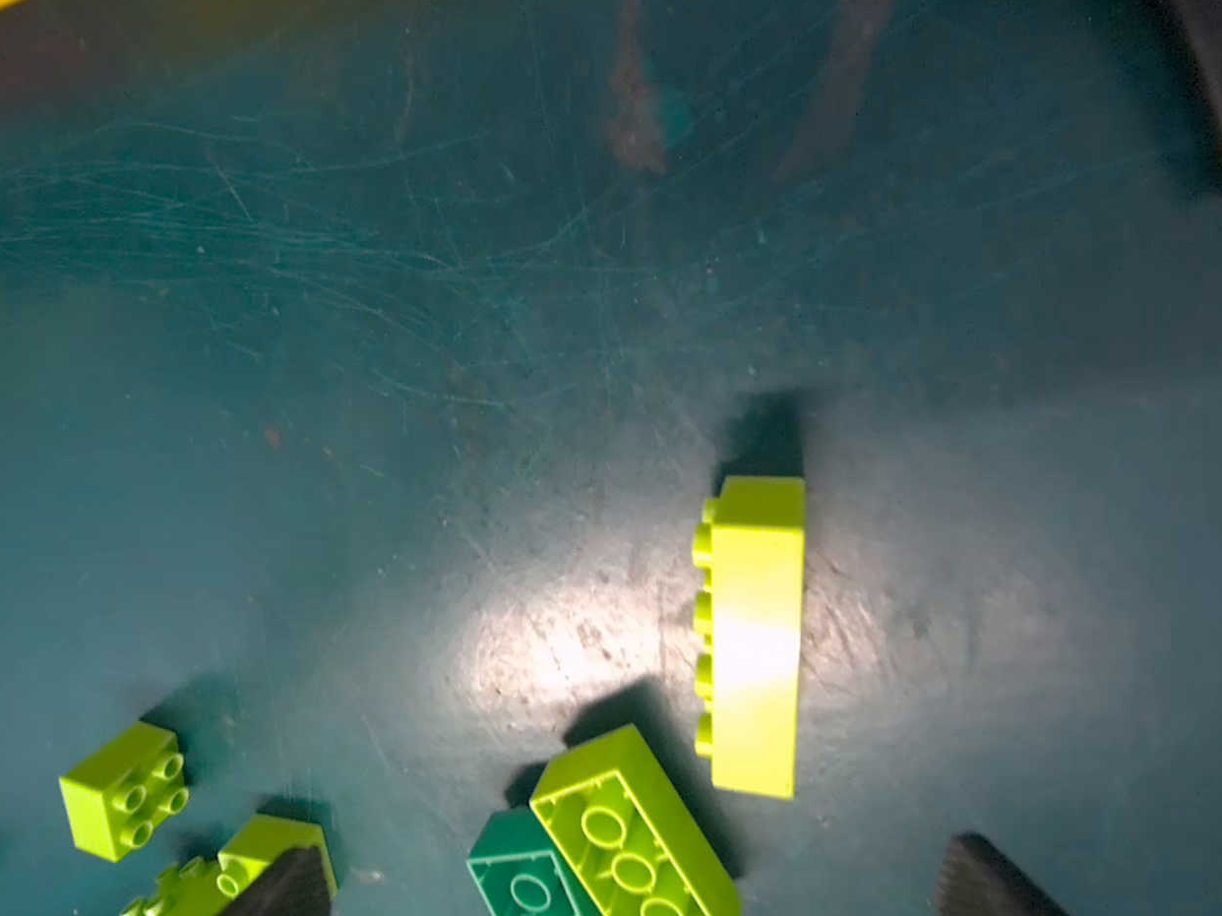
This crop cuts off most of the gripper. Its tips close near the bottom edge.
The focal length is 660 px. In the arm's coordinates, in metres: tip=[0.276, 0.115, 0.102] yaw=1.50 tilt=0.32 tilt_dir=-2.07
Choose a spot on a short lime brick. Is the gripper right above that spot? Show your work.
Short lime brick: at (607, 804)
Going straight down, the gripper lands at: (698, 586)
Error right in the image ≈ -0.019 m
Error up in the image ≈ -0.055 m
Image right, in the arm's axes = (cos(yaw), sin(yaw)) = (cos(1.50), sin(1.50)) = (0.071, 0.997)
Image up, in the arm's axes = (-sin(yaw), cos(yaw)) = (-0.997, 0.071)
Move = error right · image right + error up · image up = -0.019 · (0.071, 0.997) + (-0.055) · (-0.997, 0.071) = (0.053, -0.023) m
Goal = tip + move = (0.276, 0.115) + (0.053, -0.023) = (0.329, 0.092) m
Length of the move = √(0.053² + (-0.023)²) = 0.058 m
Lined up (within 0.02 m)? 0.058 ≥ 0.02, so no
